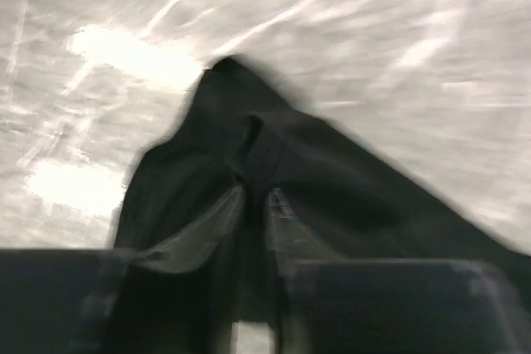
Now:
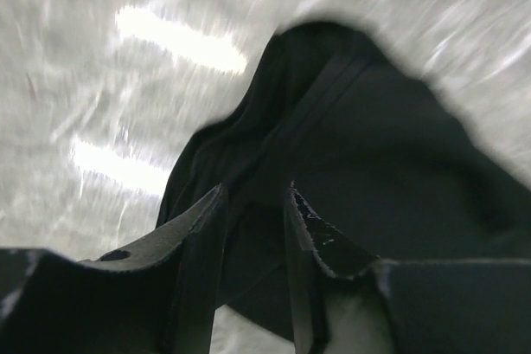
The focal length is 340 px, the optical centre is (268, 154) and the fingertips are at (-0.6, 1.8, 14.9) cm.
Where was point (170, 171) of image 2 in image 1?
[125, 185]
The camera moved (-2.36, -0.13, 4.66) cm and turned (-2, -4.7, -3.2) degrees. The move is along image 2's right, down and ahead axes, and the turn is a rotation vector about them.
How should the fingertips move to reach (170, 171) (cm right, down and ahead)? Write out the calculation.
In image 1: (125, 185)
Lens distortion: small, but the parallax is too slight for a reliable depth
Depth ≈ 19.0 cm
Right of the camera = (x - centre x) · depth / focal length = (170 - 268) · 19.0 / 340 = -5.5 cm
Down from the camera = (y - centre y) · depth / focal length = (171 - 154) · 19.0 / 340 = 0.9 cm
From the fingertips = (right, down, depth) - fingertips = (-5.5, 0.9, 19.0) - (-0.6, 1.8, 14.9) = (-4.9, -0.9, 4.1) cm
Between the fingers? no
